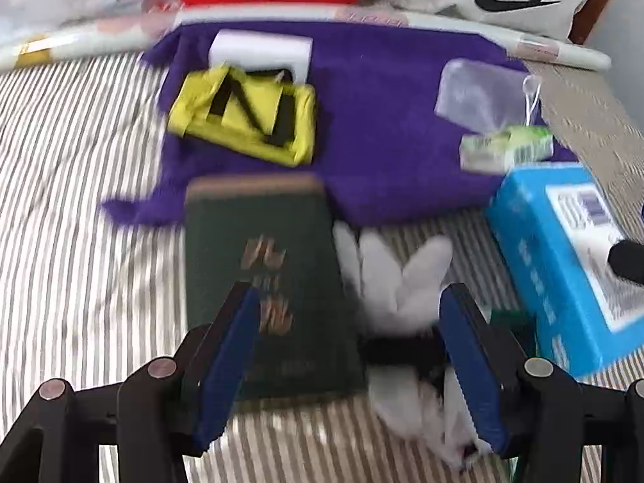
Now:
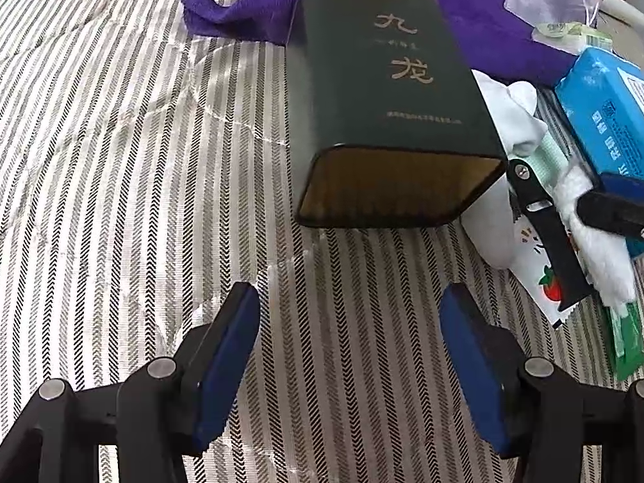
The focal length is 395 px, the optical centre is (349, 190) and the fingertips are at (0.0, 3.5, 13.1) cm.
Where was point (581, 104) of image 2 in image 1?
[508, 231]
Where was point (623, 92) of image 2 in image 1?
[548, 219]
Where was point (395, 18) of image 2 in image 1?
[265, 240]
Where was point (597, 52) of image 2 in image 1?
[523, 173]
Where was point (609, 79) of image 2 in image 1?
[533, 207]
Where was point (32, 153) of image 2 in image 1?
[11, 353]
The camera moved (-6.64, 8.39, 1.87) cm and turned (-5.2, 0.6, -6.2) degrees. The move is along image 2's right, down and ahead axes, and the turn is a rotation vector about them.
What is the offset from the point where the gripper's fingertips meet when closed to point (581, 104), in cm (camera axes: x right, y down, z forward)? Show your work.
Match in image 1: (508, 231)
Lens distortion: too large to triangulate
Estimated depth: about 26.3 cm
Right of the camera: about 18.0 cm
Down from the camera: about -6.7 cm
From the fingertips = (right, down, depth) - fingertips = (18.0, -6.7, 26.3) - (0.0, 3.5, 13.1) = (18.0, -10.2, 13.2) cm
Between the fingers? no
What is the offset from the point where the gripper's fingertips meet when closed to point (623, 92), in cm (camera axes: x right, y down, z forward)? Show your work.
Match in image 1: (548, 219)
Lens distortion: too large to triangulate
Estimated depth: about 22.7 cm
Right of the camera: about 19.6 cm
Down from the camera: about -7.0 cm
From the fingertips = (right, down, depth) - fingertips = (19.6, -7.0, 22.7) - (0.0, 3.5, 13.1) = (19.6, -10.5, 9.6) cm
Between the fingers? no
